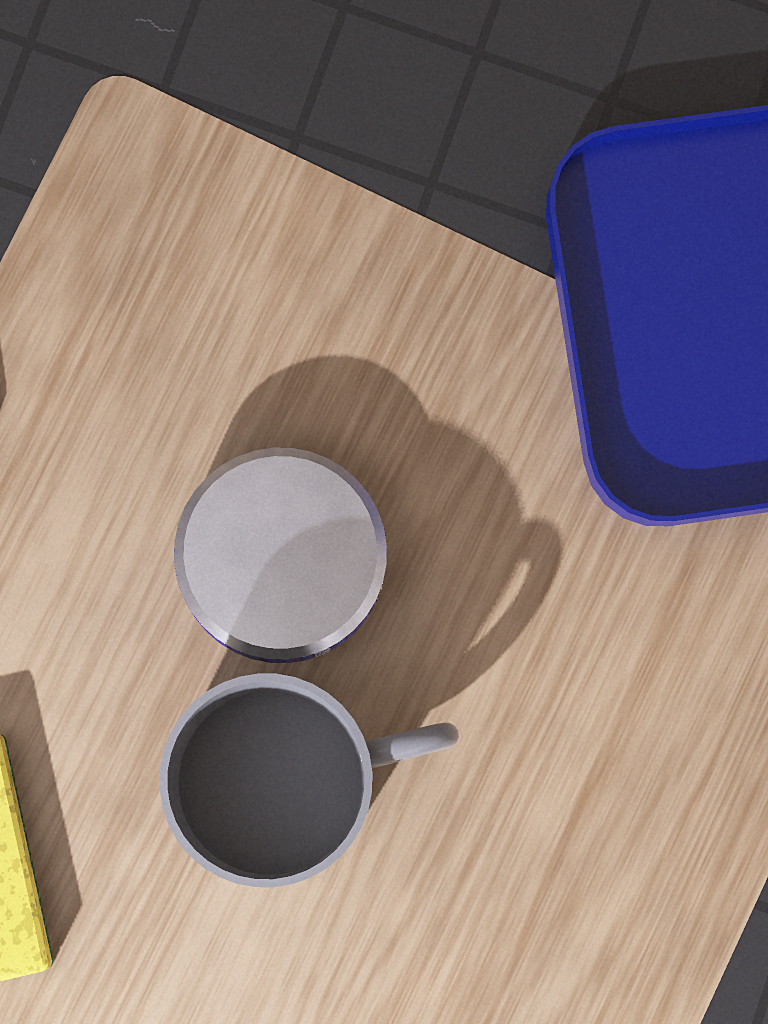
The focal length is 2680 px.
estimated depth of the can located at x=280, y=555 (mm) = 1066
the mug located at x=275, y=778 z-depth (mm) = 1087
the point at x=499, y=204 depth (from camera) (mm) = 1121
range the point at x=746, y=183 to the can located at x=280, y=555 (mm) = 253
